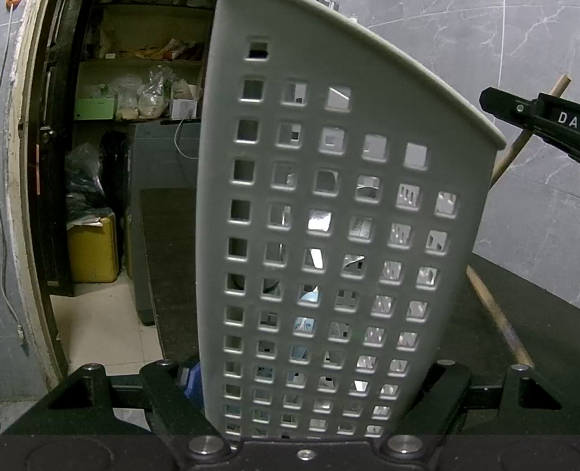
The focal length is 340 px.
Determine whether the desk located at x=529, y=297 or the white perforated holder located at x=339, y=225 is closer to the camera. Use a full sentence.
Of the desk located at x=529, y=297 and the white perforated holder located at x=339, y=225, the shallower in depth is the white perforated holder.
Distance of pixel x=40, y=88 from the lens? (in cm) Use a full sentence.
Pixel x=40, y=88 appears at a camera distance of 67.4 cm.
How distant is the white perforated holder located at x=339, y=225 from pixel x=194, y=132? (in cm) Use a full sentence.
The 3D distance between pixel x=194, y=132 and the white perforated holder located at x=339, y=225 comes to 114.8 cm.
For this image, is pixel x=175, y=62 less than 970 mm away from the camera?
No
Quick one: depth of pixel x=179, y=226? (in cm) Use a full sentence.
Measured from the camera, pixel x=179, y=226 is 41.4 cm away.
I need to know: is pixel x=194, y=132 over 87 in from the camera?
No
